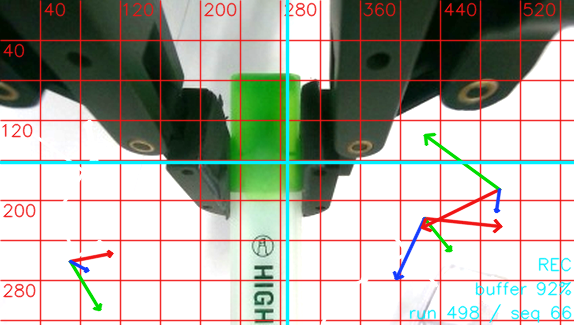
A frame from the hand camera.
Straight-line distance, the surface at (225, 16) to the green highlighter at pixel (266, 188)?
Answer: Measured point to point, the surface at (225, 16) and the green highlighter at pixel (266, 188) are 9.5 cm apart.
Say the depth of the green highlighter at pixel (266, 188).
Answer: The distance between the lens and the green highlighter at pixel (266, 188) is 8.9 cm.
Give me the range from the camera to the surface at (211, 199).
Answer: The surface at (211, 199) has a depth from the camera of 9.6 cm.
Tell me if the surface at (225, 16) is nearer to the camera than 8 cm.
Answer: no
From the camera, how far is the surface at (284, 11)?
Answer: The camera sees the surface at (284, 11) at a depth of 14.2 cm.
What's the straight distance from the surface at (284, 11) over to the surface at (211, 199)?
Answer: The actual distance between the surface at (284, 11) and the surface at (211, 199) is close to 9.9 cm.
